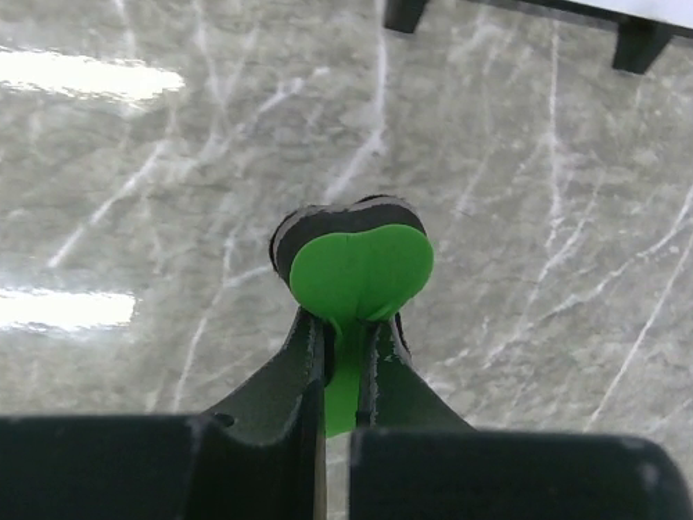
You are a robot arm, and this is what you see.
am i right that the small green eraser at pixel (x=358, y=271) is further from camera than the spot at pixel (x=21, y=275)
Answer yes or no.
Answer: No
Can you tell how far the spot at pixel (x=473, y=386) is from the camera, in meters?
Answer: 0.357 m.
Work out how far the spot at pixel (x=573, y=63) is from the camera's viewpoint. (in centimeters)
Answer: Looks like 31.5 cm.
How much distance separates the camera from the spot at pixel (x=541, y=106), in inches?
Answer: 12.5 in.
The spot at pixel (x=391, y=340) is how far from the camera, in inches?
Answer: 4.7 in, roughly.
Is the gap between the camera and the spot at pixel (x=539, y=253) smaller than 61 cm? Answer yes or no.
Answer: Yes
